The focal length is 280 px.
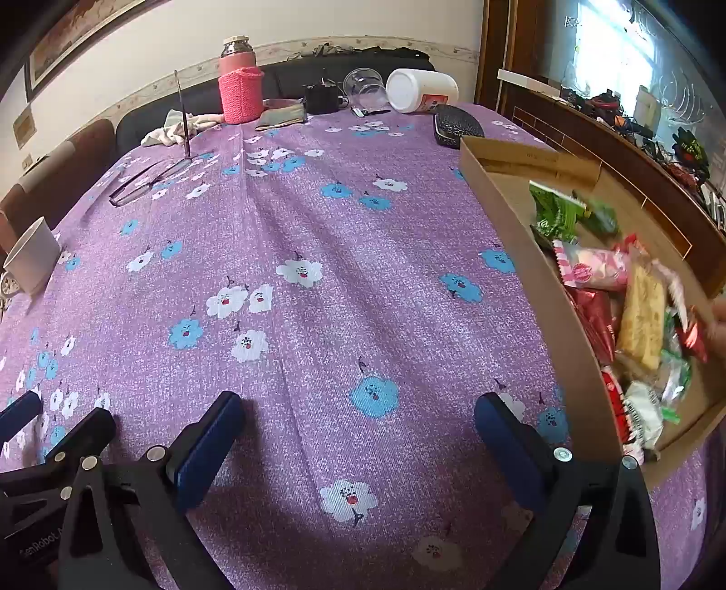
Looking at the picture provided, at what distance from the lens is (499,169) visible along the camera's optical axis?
23.1cm

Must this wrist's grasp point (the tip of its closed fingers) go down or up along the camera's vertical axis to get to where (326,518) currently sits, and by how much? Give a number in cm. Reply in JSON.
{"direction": "down", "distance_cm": 4.1}

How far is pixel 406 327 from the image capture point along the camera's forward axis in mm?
135

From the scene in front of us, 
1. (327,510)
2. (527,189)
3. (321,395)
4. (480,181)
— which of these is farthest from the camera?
(527,189)

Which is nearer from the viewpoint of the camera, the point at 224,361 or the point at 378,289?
the point at 224,361

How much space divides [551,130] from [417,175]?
103.5 centimetres

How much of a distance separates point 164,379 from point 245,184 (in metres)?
0.18

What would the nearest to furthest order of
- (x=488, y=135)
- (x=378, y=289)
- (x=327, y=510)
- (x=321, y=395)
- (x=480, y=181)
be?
(x=327, y=510) < (x=321, y=395) < (x=378, y=289) < (x=480, y=181) < (x=488, y=135)

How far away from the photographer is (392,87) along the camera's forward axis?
1.184ft

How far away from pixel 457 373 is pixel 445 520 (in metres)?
0.07

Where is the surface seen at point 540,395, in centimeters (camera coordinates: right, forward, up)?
(8.9, 11.1, -4.0)

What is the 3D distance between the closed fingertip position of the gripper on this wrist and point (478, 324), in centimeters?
6.9

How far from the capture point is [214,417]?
0.276ft

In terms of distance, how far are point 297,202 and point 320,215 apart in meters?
0.03

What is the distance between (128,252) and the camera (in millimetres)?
183

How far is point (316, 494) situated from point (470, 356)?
3.63 inches

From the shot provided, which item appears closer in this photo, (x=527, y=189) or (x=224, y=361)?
(x=224, y=361)

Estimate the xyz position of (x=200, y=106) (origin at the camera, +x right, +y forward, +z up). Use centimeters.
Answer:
(-79.5, 94.2, 103.9)

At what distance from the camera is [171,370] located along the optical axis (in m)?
0.12

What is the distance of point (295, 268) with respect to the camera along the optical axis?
0.16m

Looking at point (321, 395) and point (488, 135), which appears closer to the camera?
point (321, 395)

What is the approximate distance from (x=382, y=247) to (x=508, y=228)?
88 millimetres

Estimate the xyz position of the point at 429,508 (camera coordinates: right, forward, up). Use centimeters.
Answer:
(2.8, 8.6, -7.5)

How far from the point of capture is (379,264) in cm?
16.0

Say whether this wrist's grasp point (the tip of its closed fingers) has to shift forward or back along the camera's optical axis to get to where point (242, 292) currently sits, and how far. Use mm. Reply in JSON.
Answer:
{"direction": "forward", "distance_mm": 21}

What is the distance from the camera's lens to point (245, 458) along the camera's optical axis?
98mm

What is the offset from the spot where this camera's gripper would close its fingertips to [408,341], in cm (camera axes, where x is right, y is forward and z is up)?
(2.3, 0.1, 2.3)
